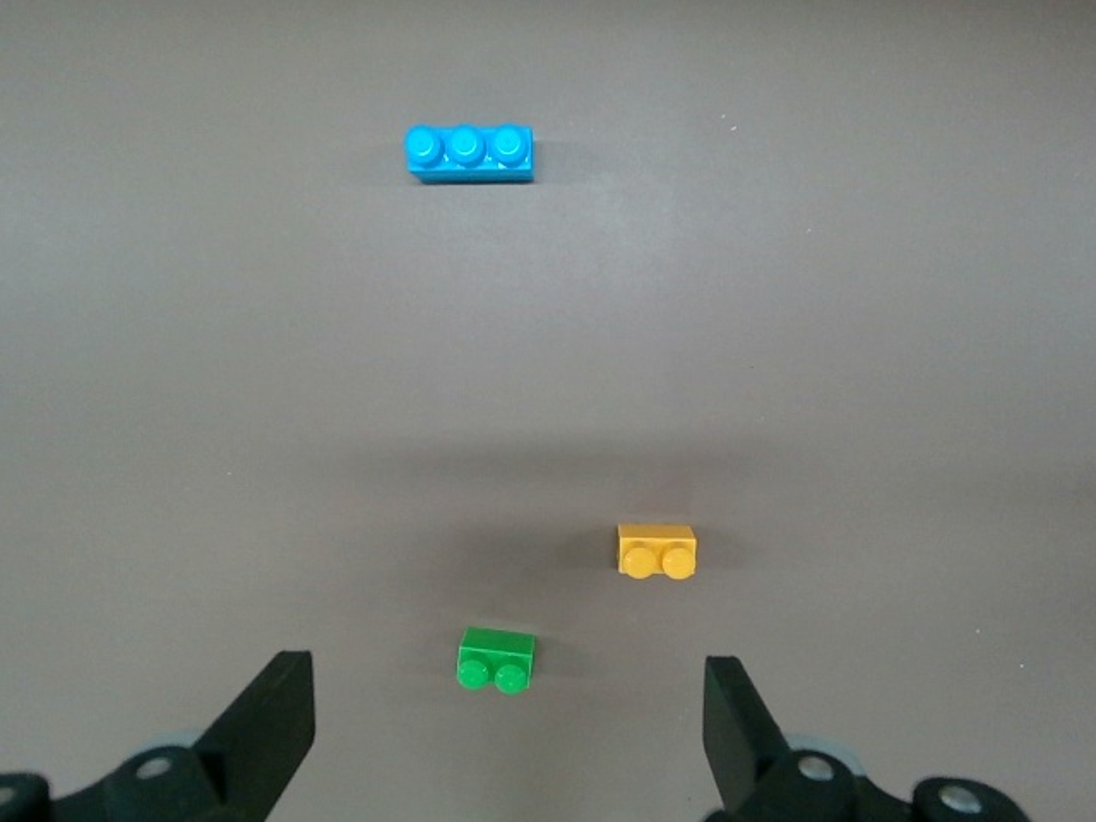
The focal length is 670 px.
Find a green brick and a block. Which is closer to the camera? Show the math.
Green brick: pixel (492, 655), depth ≈ 56.0 cm
Block: pixel (442, 153), depth ≈ 49.5 cm
Comparison: 49.5 < 56.0
Answer: block
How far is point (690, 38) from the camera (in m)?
0.514
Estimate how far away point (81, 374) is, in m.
0.573
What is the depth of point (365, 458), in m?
0.577
